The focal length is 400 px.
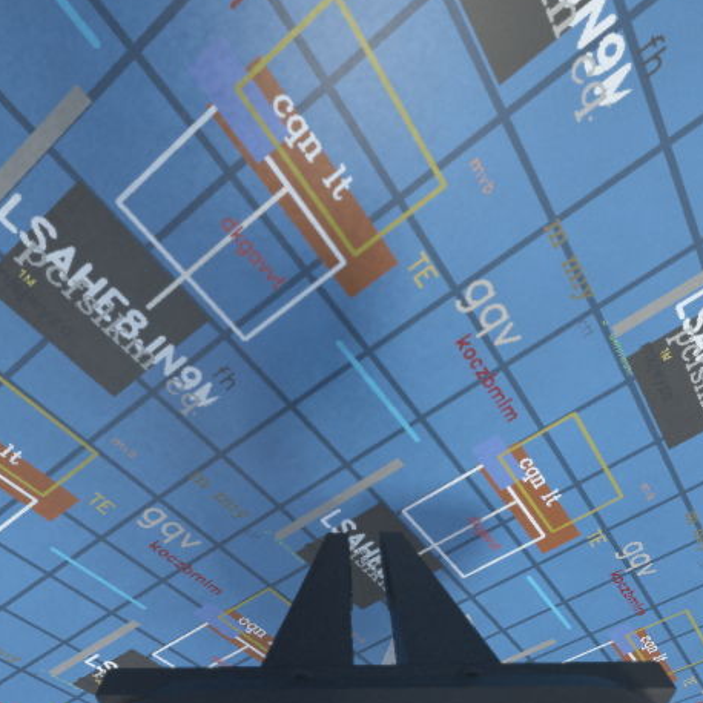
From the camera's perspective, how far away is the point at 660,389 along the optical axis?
6.11 inches

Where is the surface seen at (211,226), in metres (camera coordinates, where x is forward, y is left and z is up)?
(0.117, 0.042, 0.036)

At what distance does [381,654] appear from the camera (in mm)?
205

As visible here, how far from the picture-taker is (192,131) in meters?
0.108

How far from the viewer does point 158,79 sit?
4.04 inches

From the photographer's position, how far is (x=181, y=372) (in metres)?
0.133

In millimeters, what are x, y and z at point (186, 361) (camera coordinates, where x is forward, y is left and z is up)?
(132, 57, -4)

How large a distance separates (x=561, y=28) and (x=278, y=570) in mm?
209

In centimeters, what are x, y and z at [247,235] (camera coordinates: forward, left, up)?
(11.9, 3.2, 3.4)

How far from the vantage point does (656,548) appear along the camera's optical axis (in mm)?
190

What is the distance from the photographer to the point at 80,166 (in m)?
0.108

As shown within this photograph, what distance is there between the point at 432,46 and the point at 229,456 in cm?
14.1

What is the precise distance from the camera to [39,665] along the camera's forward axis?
0.185 m

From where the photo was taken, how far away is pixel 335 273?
126 millimetres
